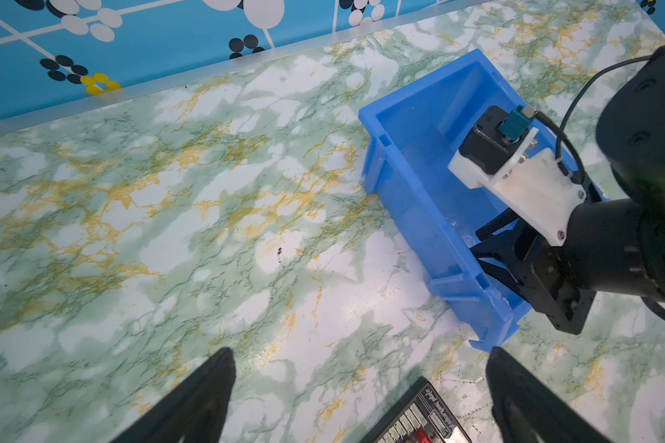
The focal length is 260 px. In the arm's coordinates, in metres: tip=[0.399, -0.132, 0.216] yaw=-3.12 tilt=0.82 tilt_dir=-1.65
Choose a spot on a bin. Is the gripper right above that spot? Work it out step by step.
Bin: at (409, 191)
Where the gripper would land: (329, 334)
Offset right in the image ≈ 0.061 m
Offset up in the image ≈ 0.112 m
Image right, in the arm's axes = (cos(yaw), sin(yaw)) = (cos(-3.12), sin(-3.12)) = (-1.000, -0.022)
Image up, in the arm's axes = (-sin(yaw), cos(yaw)) = (0.022, -1.000)
Move = offset right · image right + offset up · image up = 0.061 · (-1.000, -0.022) + 0.112 · (0.022, -1.000) = (-0.059, -0.113) m
Target = tip + move = (0.399, -0.132) + (-0.059, -0.113) = (0.340, -0.245) m
Distance to move = √((-0.059)² + (-0.113)²) = 0.127 m
Lined up (within 0.02 m)? 0.127 ≥ 0.02, so no
